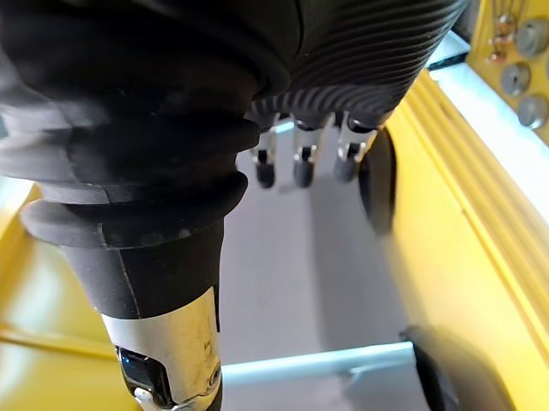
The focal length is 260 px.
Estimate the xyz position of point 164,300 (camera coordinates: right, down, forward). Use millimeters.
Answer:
(-30, 25, 74)

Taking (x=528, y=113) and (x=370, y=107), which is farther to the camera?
(x=528, y=113)

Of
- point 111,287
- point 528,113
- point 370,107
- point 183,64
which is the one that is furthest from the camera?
point 528,113

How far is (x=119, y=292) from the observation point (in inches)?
2.71

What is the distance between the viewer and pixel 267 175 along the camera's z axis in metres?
0.180

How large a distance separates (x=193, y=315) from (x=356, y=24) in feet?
0.306

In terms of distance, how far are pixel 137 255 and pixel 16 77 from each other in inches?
1.61

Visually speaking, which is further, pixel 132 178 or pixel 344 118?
pixel 344 118

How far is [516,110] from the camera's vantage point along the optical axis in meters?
0.642

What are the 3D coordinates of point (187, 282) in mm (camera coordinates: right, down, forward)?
(-23, 20, 76)

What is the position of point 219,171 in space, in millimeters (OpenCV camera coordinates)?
(-12, -11, 64)

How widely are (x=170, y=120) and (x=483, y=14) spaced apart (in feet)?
3.241

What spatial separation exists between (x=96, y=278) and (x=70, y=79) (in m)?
0.048

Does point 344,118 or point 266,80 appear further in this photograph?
point 344,118

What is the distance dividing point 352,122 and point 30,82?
12.2 centimetres

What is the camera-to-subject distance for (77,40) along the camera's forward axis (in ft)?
0.125

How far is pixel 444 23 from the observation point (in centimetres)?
6.8

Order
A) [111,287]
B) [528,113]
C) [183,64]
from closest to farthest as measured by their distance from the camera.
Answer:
[183,64] < [111,287] < [528,113]

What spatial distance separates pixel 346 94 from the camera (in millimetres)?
95

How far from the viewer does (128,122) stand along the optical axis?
48 mm

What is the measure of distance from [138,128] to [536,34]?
856mm

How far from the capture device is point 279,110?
102 millimetres

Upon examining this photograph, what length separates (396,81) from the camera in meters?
0.090
